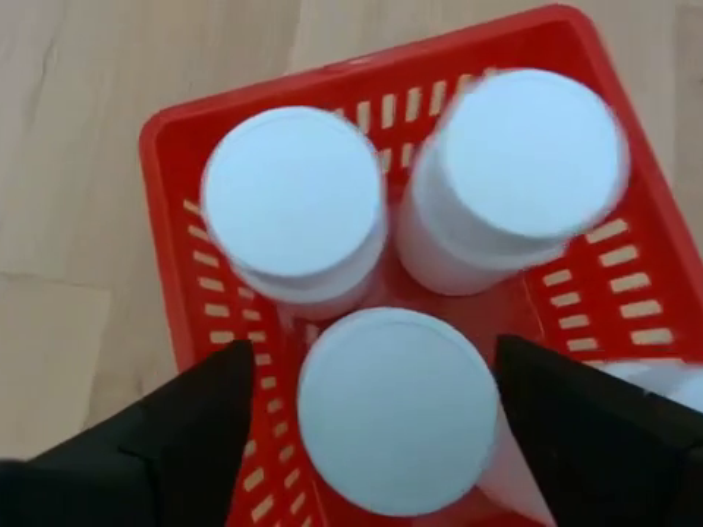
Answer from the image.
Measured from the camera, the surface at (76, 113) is 6.7 in away.
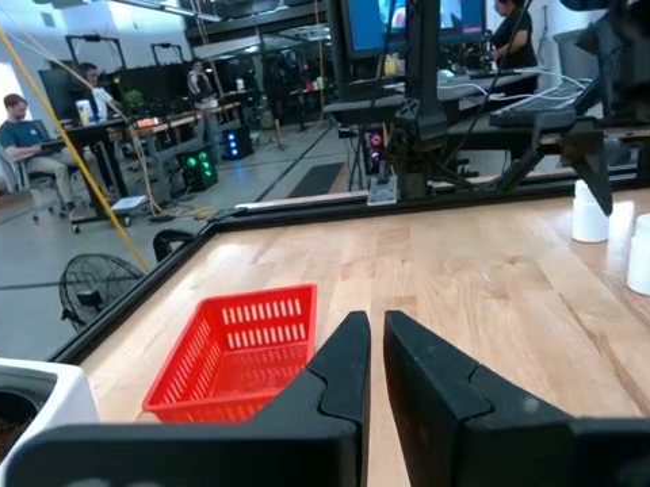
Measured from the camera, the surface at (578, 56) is 68.3 in away.
